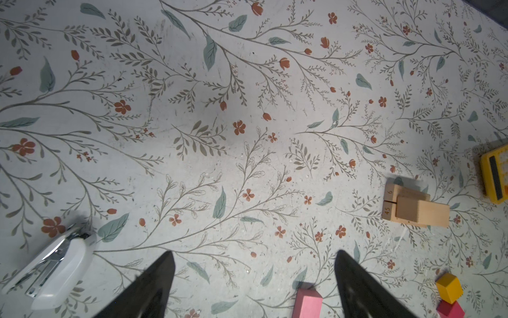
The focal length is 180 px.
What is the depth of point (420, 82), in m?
0.308
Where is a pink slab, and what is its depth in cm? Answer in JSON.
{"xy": [309, 299], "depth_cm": 22.2}
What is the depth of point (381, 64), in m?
0.287
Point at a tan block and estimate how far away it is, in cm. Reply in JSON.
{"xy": [424, 212], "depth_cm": 23.9}
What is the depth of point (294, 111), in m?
0.244
